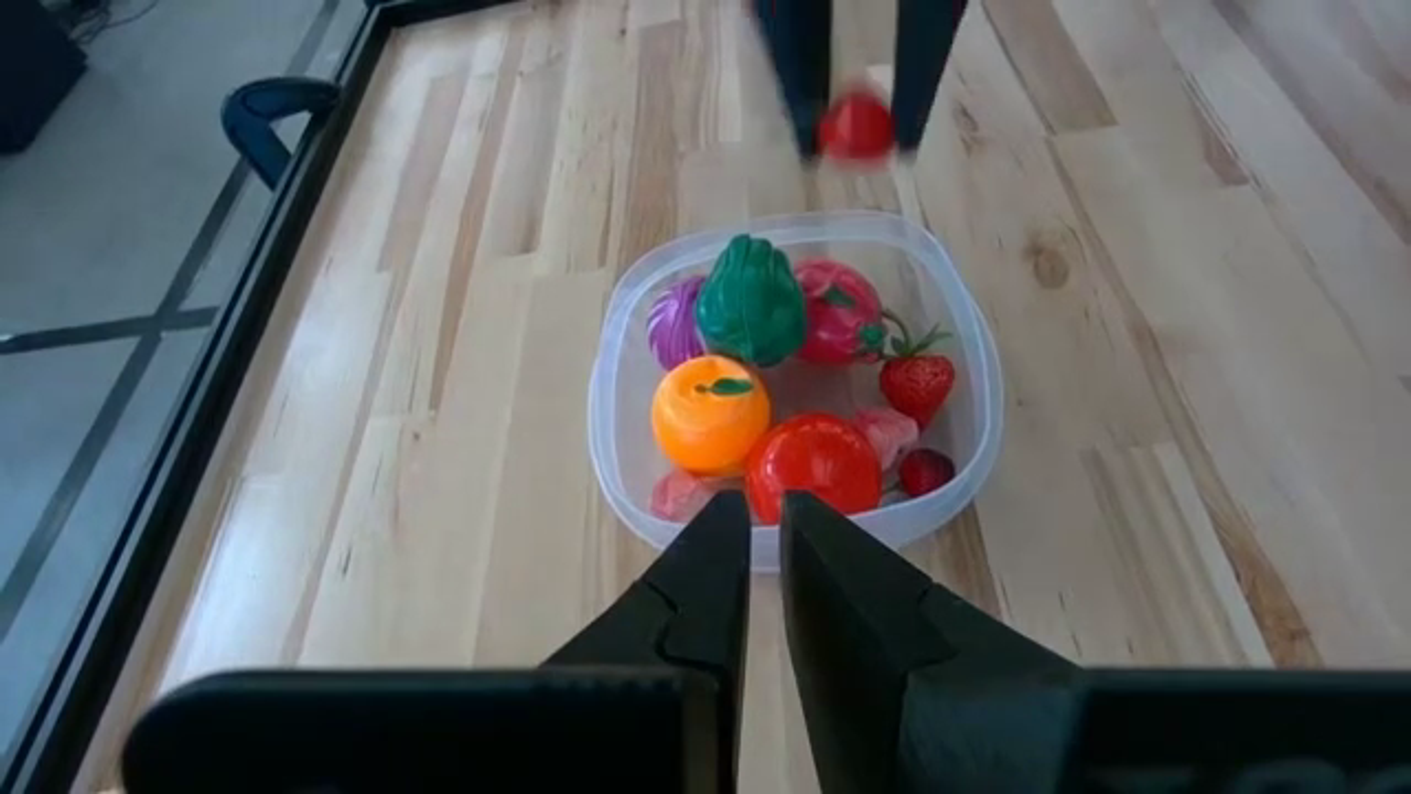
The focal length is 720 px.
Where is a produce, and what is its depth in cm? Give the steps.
Pixel: (752, 296)
Edges: (749, 237), (749, 362)
Apparent span = 362 − 237 = 125 px
Real span ≈ 5.3 cm
Distance from the camera = focal length × real span / apparent span = 720 × 5.3 / 125 = 30.5 cm
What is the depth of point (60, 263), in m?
2.178
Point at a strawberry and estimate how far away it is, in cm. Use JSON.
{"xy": [929, 470], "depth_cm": 29.2}
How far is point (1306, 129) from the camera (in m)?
0.390
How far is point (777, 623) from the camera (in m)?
0.296
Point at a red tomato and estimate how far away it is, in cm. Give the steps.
Pixel: (810, 455)
Edges: (746, 474), (873, 457)
Apparent span = √((873 − 746)² + (474 − 457)²) = 128 px
Real span ≈ 5.0 cm
Distance from the camera = focal length × real span / apparent span = 720 × 5.0 / 128 = 28.1 cm
